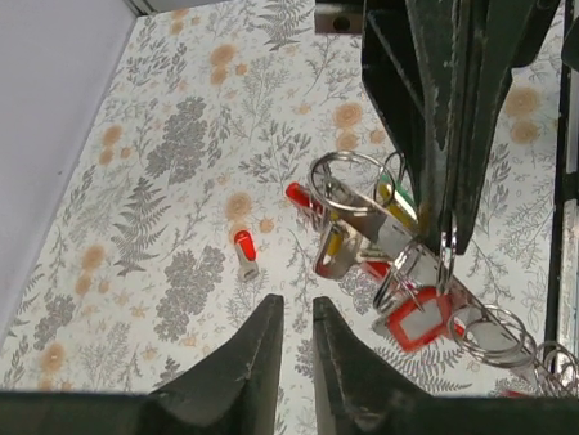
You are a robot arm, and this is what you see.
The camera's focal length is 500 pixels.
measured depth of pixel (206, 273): 625 mm
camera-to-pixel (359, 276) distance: 541 mm
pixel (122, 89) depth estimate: 866 mm
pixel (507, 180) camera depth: 519 mm
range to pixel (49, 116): 813 mm
